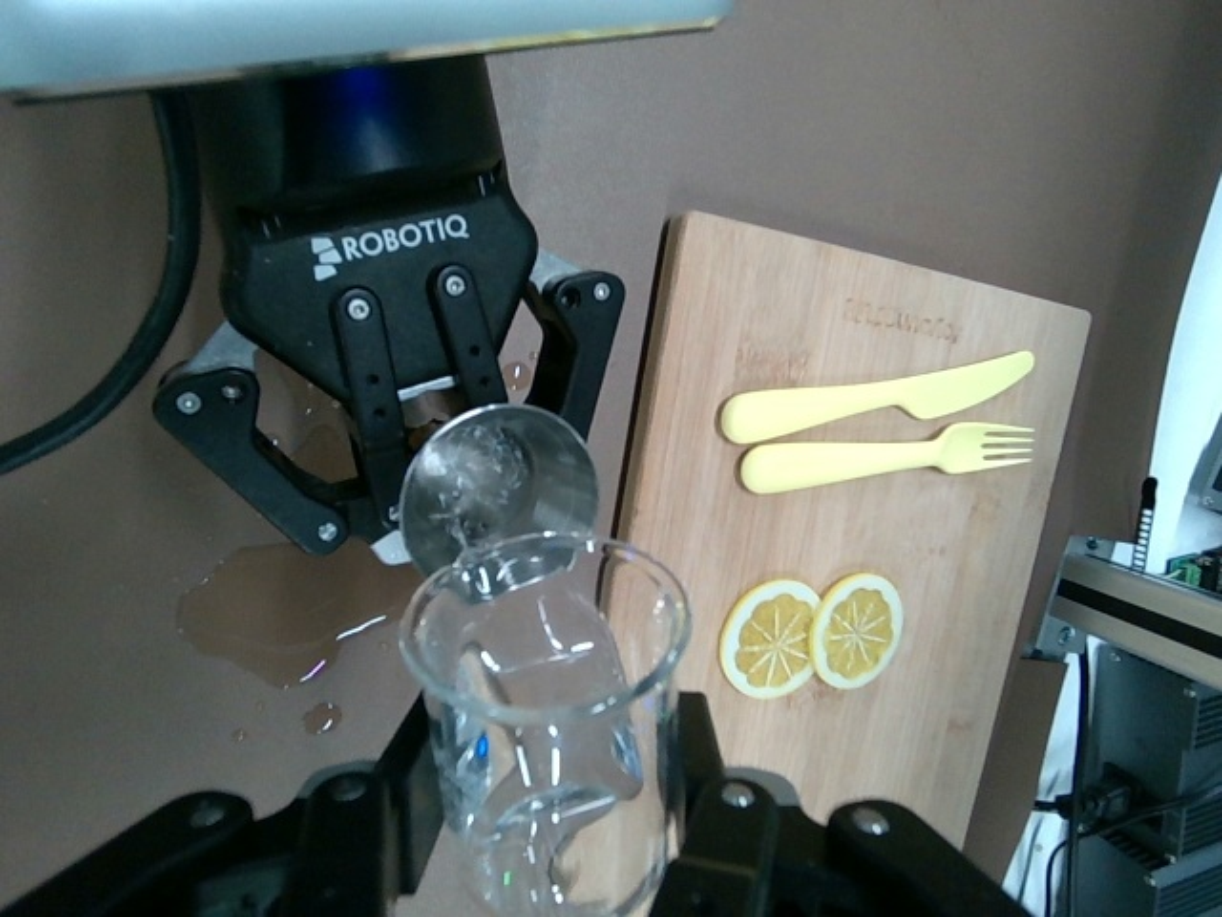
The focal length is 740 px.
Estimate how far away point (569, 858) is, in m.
0.140
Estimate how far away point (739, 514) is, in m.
0.330
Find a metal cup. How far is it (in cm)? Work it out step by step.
Location: (503, 488)
Opposite edges: (399, 504), (588, 458)
Size in the image = sqrt((588 - 399)^2 + (504 - 458)^2) = 195 px
Physical size: about 4.3 cm
Distance = focal length * physical size / size in the image = 740 * 4.3 / 195 = 16.3 cm
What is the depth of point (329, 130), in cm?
14.6
